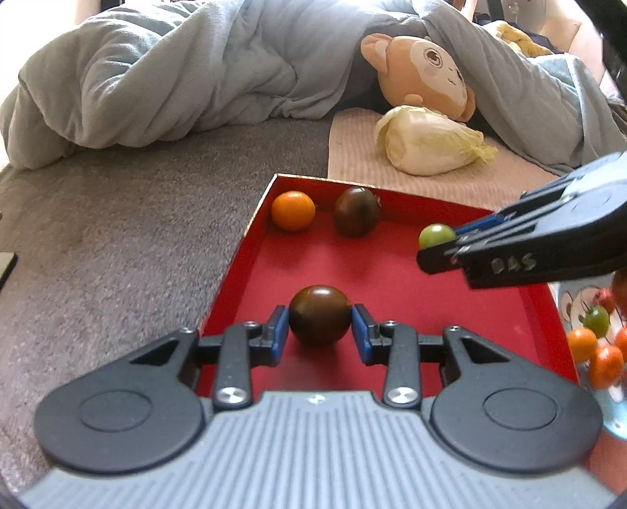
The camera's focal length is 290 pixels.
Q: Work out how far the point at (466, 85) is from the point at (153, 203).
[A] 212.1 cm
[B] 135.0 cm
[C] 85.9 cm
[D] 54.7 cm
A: [D]
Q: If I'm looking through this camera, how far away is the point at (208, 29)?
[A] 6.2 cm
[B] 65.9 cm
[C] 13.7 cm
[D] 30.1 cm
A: [D]
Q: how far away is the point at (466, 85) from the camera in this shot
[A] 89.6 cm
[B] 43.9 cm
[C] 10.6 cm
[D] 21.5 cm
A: [B]
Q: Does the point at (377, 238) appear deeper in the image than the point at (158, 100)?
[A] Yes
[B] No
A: [B]
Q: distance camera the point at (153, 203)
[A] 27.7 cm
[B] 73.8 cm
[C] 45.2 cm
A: [A]
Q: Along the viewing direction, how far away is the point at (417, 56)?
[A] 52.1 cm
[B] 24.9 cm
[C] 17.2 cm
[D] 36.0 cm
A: [D]
